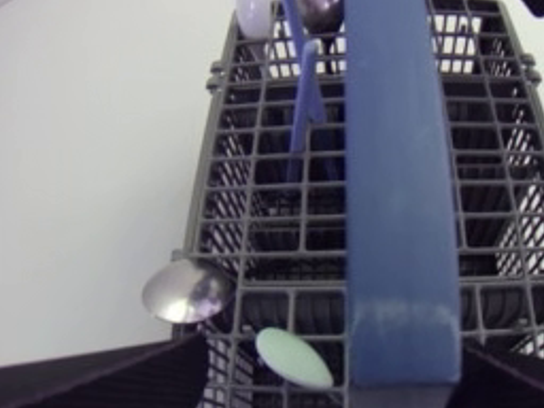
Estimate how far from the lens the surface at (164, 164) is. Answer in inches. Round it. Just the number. 14
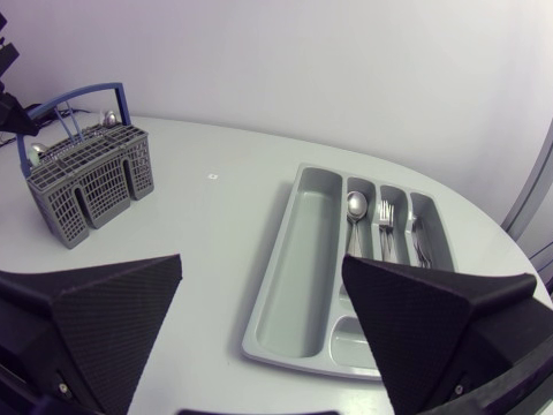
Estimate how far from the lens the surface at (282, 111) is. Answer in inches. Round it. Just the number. 27
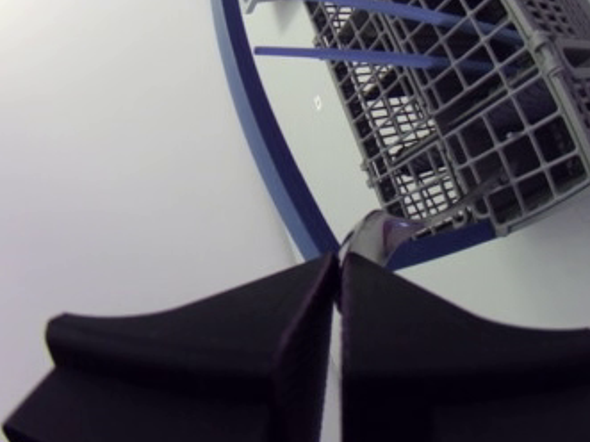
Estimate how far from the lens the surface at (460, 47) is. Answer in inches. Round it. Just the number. 7
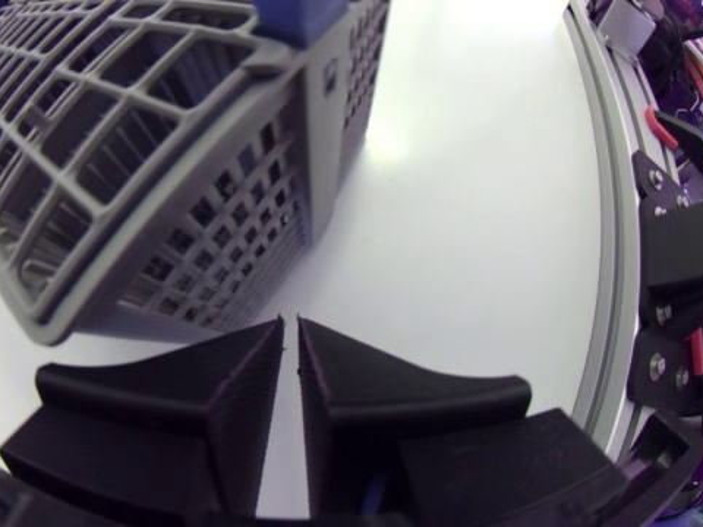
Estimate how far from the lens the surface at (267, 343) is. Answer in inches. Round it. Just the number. 3
